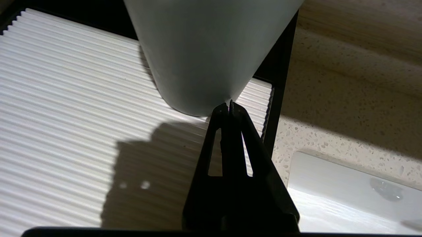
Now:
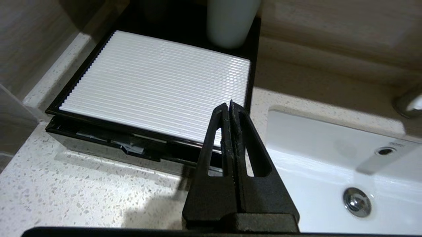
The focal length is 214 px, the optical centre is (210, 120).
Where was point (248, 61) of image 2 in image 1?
[269, 87]
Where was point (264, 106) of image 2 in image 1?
[286, 151]
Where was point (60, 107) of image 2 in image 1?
out of view
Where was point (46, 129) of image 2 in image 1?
out of view
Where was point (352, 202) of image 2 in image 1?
out of view
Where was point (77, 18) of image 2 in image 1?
out of view
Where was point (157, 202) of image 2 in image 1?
out of view
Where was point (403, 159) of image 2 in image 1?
out of view
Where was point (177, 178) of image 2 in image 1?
out of view
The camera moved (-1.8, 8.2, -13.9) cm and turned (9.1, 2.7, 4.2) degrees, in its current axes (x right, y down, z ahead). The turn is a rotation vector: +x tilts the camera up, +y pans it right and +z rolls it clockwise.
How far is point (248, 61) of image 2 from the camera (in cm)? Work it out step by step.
In image 1: (269, 87)
Lens distortion: small
Without the rotation = (269, 87) rotated by (-9.1, -2.7, -4.2) degrees = (256, 118)
Shift in y = 118 - 61 = 57 px
Pixels from centre = 118 - 120 = -2 px
Depth = (focal length * move down - pixels from centre * move ahead) / shift = (214 * 8.2 - (-2) * (-13.9)) / 57 = (1754.8 - 27.8) / 57 = 1727 / 57 = 30.3 cm
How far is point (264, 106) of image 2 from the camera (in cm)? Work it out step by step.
In image 1: (286, 151)
Lens distortion: small
Without the rotation = (286, 151) rotated by (-9.1, -2.7, -4.2) degrees = (281, 181)
Shift in y = 181 - 106 = 75 px
Pixels from centre = 181 - 120 = 61 px
Depth = (focal length * move down - pixels from centre * move ahead) / shift = (214 * 8.2 - 61 * (-13.9)) / 75 = (1754.8 - (-847.9)) / 75 = 2602.7 / 75 = 34.7 cm
